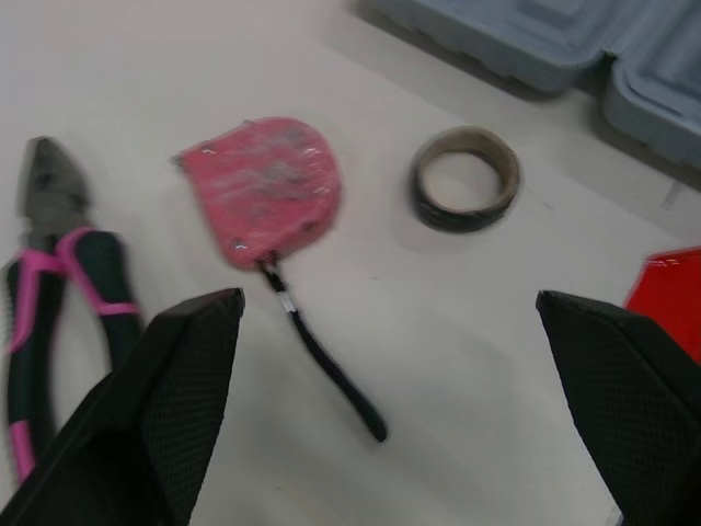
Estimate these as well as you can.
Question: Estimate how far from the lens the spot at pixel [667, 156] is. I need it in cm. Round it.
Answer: Estimated at 16 cm.

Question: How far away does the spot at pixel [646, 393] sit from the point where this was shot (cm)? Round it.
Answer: I'd estimate 6 cm.

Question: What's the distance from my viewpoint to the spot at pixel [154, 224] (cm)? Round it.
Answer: It's about 17 cm away.

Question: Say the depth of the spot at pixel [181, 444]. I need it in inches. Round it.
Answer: Roughly 3 in.

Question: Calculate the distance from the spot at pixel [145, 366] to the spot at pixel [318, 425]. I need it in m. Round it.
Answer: Around 0.08 m, point to point.

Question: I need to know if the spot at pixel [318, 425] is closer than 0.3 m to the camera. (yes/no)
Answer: Yes

